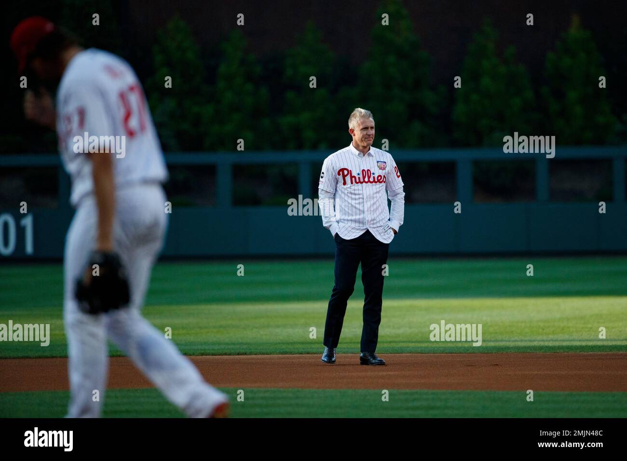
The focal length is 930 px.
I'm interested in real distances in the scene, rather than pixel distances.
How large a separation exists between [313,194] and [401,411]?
2497 cm

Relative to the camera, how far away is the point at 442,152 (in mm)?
31031

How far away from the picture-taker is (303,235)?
30.2m

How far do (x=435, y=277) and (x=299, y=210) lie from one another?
29.2ft

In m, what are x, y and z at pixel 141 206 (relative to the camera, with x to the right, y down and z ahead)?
(-0.84, -0.12, 4.52)

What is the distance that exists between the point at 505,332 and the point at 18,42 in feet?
28.0

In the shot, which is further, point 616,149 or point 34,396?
point 616,149

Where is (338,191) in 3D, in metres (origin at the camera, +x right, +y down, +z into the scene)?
(0.23, -0.36, 8.59)

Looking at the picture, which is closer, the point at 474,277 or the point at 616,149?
the point at 474,277

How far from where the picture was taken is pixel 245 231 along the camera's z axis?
3045 centimetres

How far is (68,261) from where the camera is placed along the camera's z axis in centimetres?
453

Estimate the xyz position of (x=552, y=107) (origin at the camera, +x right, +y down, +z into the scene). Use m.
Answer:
(11.07, -5.68, 43.25)

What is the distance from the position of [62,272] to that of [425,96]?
23.2 meters

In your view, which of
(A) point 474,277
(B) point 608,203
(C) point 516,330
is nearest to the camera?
(C) point 516,330

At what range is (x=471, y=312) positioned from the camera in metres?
14.5

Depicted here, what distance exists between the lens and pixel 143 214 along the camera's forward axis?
14.8 ft

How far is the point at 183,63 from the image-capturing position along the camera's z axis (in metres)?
44.7

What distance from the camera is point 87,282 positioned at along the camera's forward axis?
434 centimetres

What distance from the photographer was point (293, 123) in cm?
4362

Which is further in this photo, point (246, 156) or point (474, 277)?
point (246, 156)

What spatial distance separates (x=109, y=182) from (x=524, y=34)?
43506 mm

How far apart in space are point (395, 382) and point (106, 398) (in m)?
2.38

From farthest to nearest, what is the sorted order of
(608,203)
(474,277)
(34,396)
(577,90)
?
1. (577,90)
2. (608,203)
3. (474,277)
4. (34,396)
